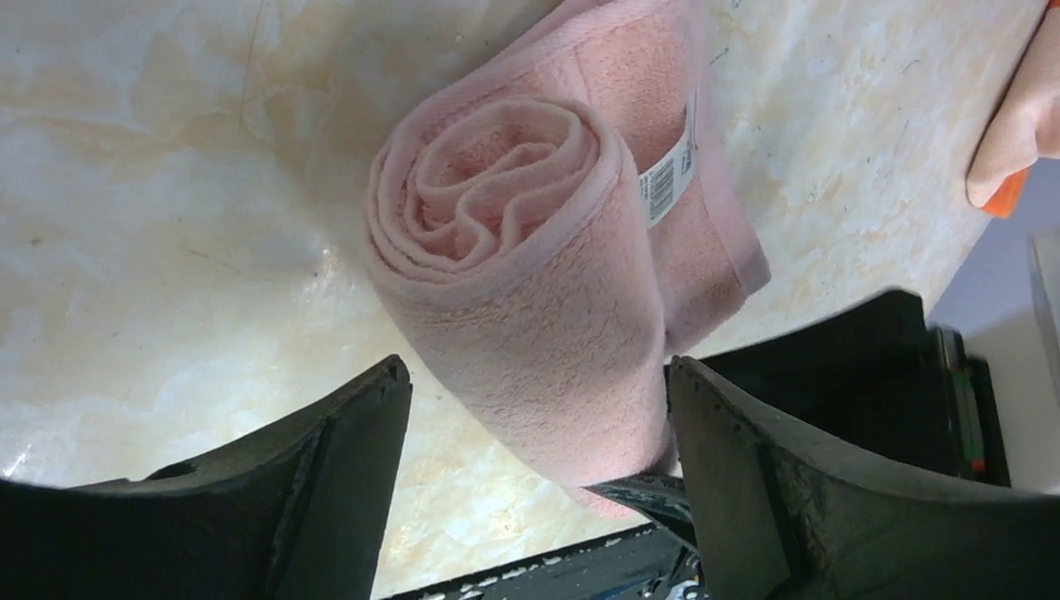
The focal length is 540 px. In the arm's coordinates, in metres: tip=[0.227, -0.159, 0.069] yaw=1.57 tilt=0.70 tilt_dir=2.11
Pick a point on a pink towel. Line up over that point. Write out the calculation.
Pink towel: at (543, 294)
Going straight down, the gripper lands at: (539, 370)
Gap right in the image ≈ -0.006 m
Gap up in the image ≈ 0.031 m
Image right, in the arm's axes = (cos(yaw), sin(yaw)) = (cos(1.57), sin(1.57)) = (0.001, 1.000)
Image up, in the arm's axes = (-sin(yaw), cos(yaw)) = (-1.000, 0.001)
Move = gap right · image right + gap up · image up = -0.006 · (0.001, 1.000) + 0.031 · (-1.000, 0.001) = (-0.031, -0.006) m
Target = tip + move = (0.227, -0.159) + (-0.031, -0.006) = (0.196, -0.165) m
Distance to move = √((-0.031)² + (-0.006)²) = 0.032 m
Lined up before the move (within 0.02 m)? 0.032 ≥ 0.02, so no
